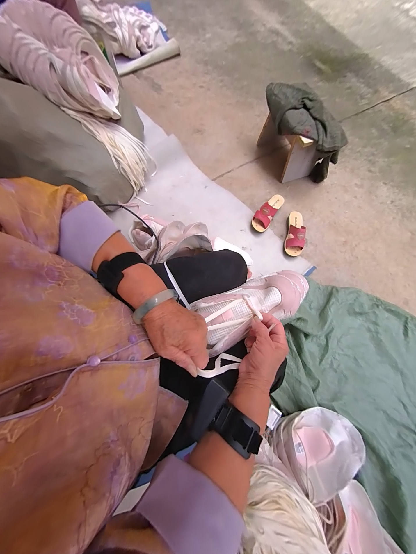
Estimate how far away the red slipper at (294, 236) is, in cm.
81.5
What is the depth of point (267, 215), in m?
0.807
